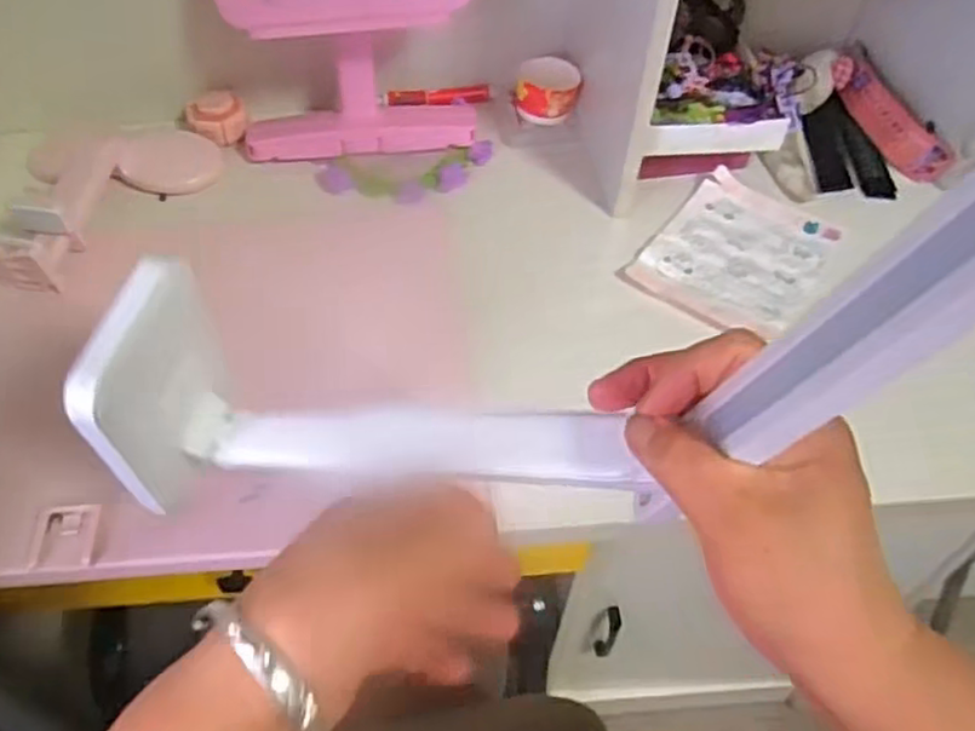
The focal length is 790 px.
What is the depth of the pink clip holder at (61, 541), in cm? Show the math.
Edge pixels: (34, 539), (98, 539)
True span ≈ 4.3 cm
Apparent span = 98 - 34 = 64 px
Distance = focal length * true span / apparent span = 790 * 4.3 / 64 = 53.1 cm
